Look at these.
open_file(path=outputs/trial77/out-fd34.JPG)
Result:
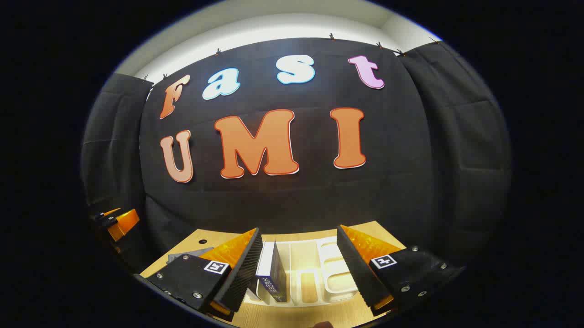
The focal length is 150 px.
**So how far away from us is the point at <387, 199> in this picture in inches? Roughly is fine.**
25 inches.

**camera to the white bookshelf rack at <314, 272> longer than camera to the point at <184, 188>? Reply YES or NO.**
NO.

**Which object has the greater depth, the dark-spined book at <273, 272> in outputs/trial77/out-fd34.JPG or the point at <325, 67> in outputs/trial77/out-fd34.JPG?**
The point at <325, 67> in outputs/trial77/out-fd34.JPG.

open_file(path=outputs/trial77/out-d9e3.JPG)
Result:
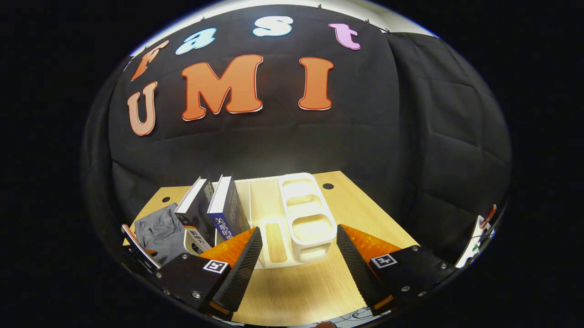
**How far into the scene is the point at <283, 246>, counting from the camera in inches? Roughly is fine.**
14 inches.

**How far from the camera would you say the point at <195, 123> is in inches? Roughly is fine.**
19 inches.

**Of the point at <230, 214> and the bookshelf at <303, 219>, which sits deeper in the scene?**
The bookshelf at <303, 219>.

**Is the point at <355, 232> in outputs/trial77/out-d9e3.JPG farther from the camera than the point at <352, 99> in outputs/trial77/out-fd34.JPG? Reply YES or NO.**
NO.

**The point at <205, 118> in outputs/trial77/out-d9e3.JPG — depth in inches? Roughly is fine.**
19 inches.

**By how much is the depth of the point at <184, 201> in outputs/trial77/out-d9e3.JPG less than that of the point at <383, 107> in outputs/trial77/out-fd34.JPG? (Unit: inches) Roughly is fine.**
13 inches.

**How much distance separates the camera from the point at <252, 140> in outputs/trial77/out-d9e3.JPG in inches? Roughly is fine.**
23 inches.

